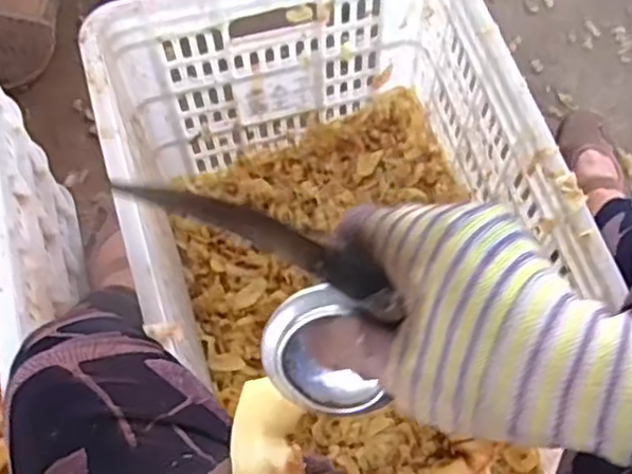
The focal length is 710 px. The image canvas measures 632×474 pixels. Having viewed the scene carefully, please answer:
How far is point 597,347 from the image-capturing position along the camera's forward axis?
22.7 centimetres

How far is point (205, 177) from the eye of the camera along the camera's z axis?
0.889 meters

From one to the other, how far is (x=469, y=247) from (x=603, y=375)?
61 mm

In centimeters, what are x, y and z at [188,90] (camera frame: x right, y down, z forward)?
(-13.1, -14.7, 77.2)

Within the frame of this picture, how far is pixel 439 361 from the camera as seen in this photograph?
9.34 inches

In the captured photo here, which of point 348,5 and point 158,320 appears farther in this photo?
point 348,5

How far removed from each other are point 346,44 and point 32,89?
18.08 inches

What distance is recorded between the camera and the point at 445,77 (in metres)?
0.767

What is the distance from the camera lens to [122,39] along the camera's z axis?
2.310 feet

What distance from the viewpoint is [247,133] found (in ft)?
2.845

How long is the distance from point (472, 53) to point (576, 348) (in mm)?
499

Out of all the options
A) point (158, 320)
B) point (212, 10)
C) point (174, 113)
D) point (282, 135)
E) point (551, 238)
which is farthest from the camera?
point (282, 135)

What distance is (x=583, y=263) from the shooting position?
1.856 ft

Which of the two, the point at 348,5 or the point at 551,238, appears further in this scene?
the point at 348,5

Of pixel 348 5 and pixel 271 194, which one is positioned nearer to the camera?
pixel 348 5

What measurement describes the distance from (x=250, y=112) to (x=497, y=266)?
61.7 centimetres

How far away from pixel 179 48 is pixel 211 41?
0.031m

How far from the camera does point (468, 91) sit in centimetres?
71.8

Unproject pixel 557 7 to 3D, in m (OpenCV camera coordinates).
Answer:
(0.343, -0.317, 1.049)

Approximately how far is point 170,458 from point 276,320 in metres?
0.152

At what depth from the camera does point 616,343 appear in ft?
0.750

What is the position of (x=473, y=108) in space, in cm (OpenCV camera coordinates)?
(15.5, -12.1, 71.2)

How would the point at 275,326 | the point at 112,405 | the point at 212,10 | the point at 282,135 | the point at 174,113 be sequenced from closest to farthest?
1. the point at 275,326
2. the point at 112,405
3. the point at 212,10
4. the point at 174,113
5. the point at 282,135
